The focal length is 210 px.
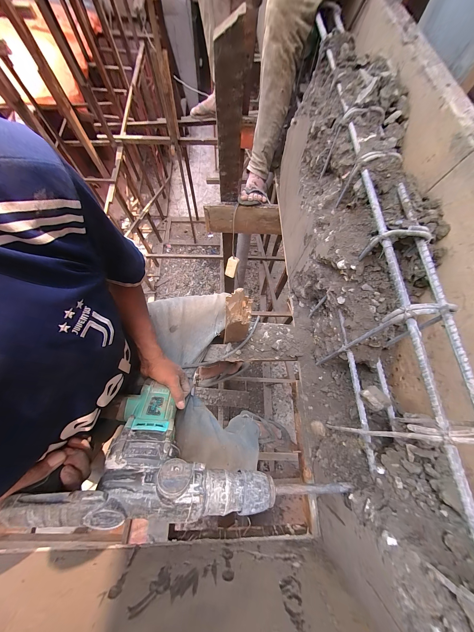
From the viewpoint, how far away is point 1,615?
1.038 ft

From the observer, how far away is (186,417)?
0.48 metres

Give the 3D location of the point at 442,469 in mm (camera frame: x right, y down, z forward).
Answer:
(335, 250, 335)

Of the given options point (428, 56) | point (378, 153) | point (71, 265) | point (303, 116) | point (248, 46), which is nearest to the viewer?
point (71, 265)

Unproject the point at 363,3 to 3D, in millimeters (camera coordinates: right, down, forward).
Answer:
(337, -834, 548)

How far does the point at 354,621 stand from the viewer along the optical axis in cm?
30.0

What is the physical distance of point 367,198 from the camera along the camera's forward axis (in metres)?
0.38

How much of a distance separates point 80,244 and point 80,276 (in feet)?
0.10

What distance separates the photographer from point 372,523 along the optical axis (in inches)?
12.14

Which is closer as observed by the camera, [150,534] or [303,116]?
[150,534]

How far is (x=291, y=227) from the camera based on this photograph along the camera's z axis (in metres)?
0.65

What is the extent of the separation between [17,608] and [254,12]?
159.8cm

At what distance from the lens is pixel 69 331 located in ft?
0.67

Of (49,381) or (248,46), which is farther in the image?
(248,46)

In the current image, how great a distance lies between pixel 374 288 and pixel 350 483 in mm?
360

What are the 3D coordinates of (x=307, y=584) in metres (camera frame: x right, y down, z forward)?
(0.125, 0.473, 0.362)

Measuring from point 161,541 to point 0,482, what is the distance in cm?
43.4

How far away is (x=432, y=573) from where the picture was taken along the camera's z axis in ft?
0.80

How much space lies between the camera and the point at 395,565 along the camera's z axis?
0.853 ft

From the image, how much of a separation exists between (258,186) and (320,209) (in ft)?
1.58

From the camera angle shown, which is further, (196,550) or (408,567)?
(196,550)

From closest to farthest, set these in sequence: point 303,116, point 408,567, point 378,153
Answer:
point 408,567
point 378,153
point 303,116

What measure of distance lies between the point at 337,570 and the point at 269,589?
0.437 feet
